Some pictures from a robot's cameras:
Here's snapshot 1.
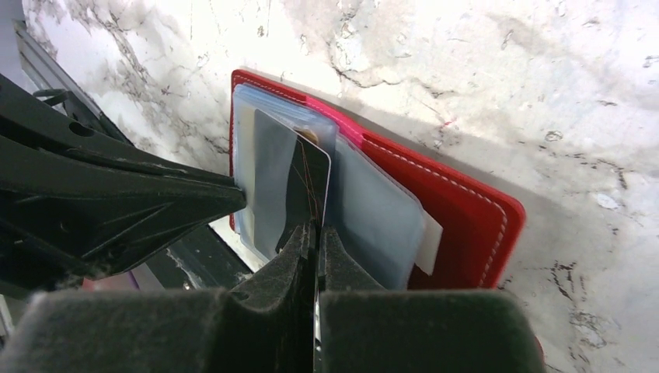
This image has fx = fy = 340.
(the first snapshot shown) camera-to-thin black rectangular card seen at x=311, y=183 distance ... 14.3 cm
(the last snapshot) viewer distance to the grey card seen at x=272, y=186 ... 16.6 cm
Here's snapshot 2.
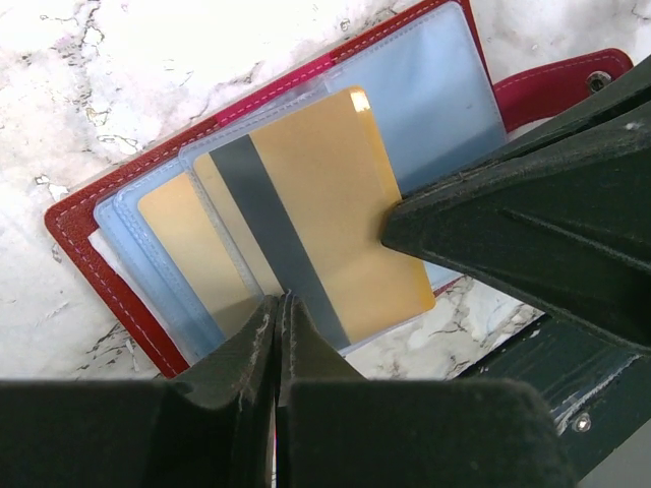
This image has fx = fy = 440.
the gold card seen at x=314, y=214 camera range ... 13.9 cm
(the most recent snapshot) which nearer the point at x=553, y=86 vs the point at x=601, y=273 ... the point at x=601, y=273
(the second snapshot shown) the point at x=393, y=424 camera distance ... 3.2 cm
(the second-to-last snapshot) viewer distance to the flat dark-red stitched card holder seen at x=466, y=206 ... 11.2 cm
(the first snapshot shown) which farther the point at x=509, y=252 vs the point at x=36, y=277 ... the point at x=36, y=277
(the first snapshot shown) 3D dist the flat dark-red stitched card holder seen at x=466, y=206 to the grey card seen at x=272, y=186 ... 9.2 cm
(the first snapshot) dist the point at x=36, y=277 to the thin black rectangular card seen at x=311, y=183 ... 13.5 cm
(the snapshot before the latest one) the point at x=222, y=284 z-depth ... 26.5 cm
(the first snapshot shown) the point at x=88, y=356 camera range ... 3.0 cm
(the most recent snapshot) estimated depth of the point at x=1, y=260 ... 12.0 cm
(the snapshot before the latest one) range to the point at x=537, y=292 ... 11.4 cm
